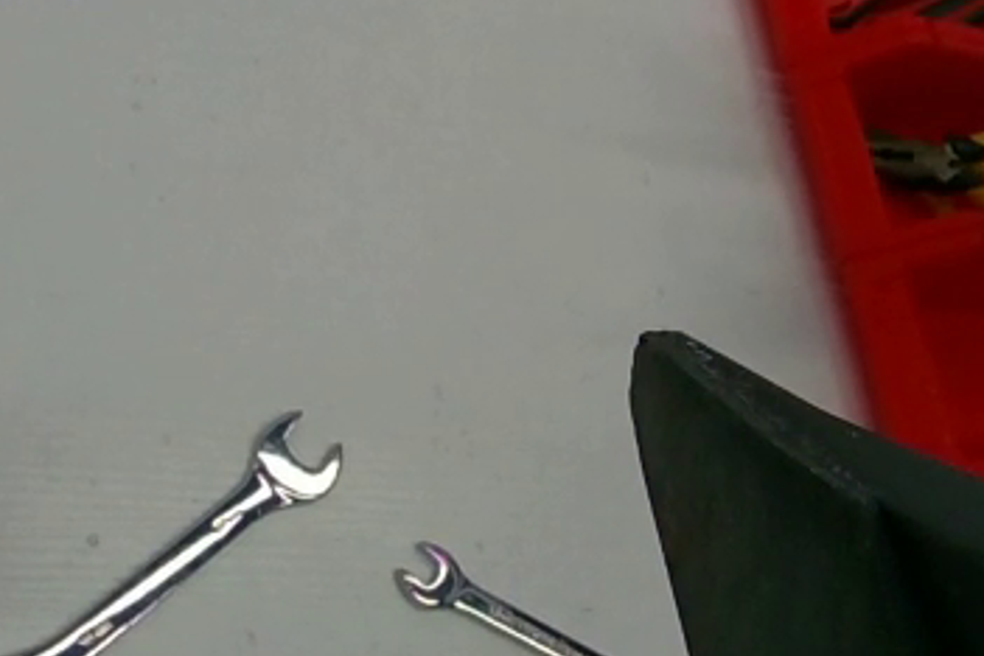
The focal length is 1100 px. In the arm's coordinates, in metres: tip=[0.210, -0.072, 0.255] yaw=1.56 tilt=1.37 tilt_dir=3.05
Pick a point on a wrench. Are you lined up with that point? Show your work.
Wrench: pixel (444, 590)
Going straight down, the gripper lands at: (48, 616)
Gap right in the image ~ 0.152 m
Gap up in the image ~ 0.017 m
Image right, in the arm's axes = (cos(yaw), sin(yaw)) = (cos(1.56), sin(1.56)) = (0.011, 1.000)
Image up, in the arm's axes = (-sin(yaw), cos(yaw)) = (-1.000, 0.011)
Move = gap right * image right + gap up * image up = 0.152 * (0.011, 1.000) + 0.017 * (-1.000, 0.011) = (-0.015, 0.152) m
Goal = tip + move = (0.210, -0.072) + (-0.015, 0.152) = (0.195, 0.080) m
Distance to move = sqrt((-0.015)**2 + 0.152**2) = 0.153 m
Lined up (within 0.02 m)? 0.153 >= 0.02, so no
